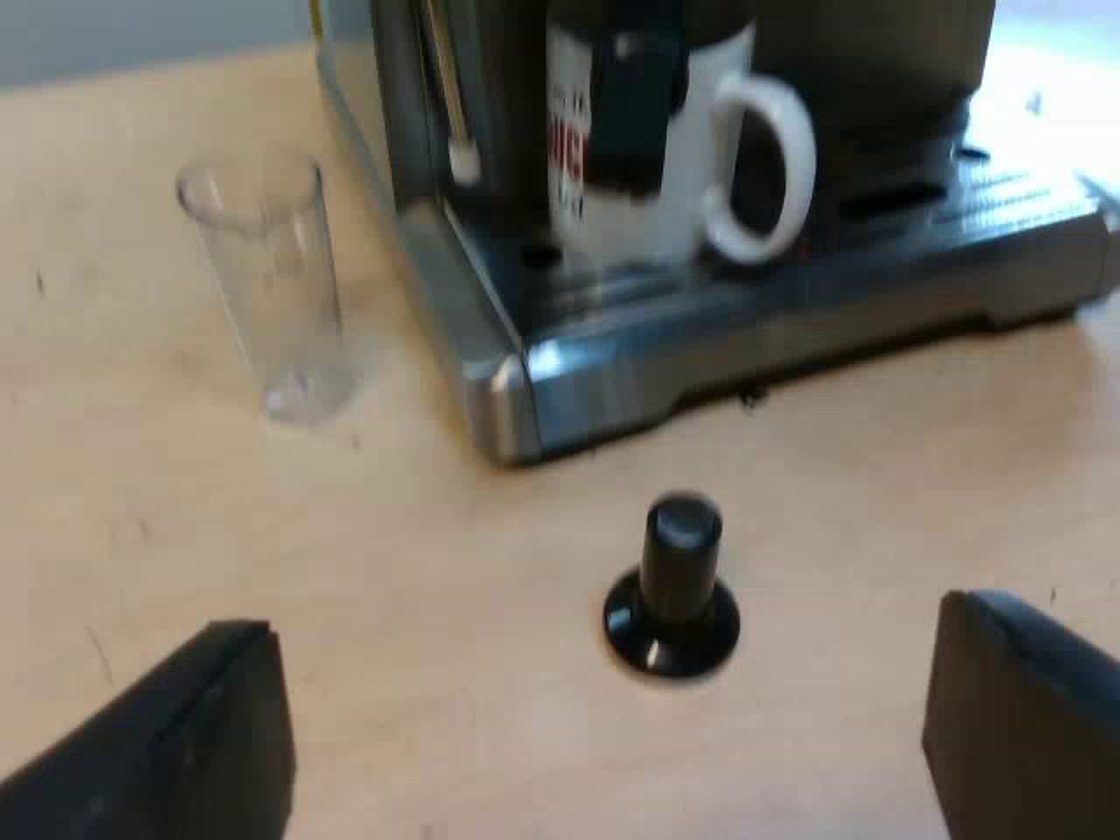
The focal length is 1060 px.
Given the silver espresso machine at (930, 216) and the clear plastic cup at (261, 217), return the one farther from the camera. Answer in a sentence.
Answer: The silver espresso machine is deeper.
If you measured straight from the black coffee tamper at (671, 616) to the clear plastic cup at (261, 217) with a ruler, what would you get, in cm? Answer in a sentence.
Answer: I get 21.7 cm.
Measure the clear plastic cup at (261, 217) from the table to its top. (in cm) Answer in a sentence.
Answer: It stands 11.1 cm high.
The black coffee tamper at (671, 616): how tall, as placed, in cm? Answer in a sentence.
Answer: Its top is 6.9 cm up.
